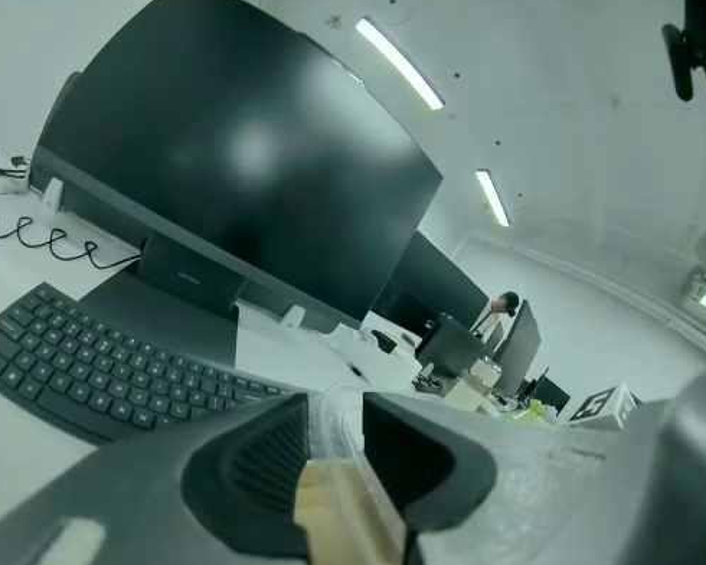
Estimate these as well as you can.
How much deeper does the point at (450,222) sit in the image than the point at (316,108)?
Roughly 3732 millimetres
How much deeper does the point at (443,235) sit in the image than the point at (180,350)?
Roughly 3776 millimetres
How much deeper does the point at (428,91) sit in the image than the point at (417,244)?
Roughly 834 millimetres
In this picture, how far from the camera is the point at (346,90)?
Roughly 243 millimetres
